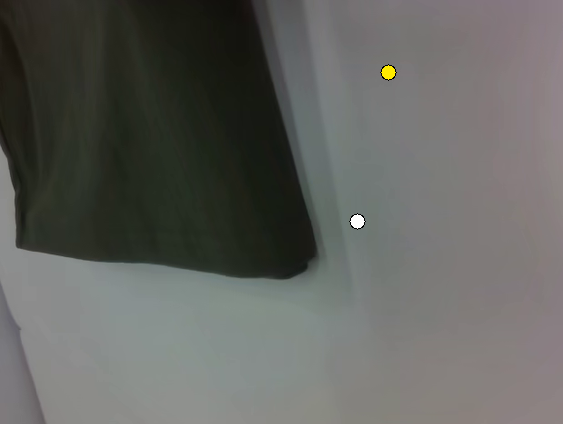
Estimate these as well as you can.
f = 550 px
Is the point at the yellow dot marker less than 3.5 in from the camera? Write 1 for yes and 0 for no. 0
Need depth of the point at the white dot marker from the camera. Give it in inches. 8.2 in
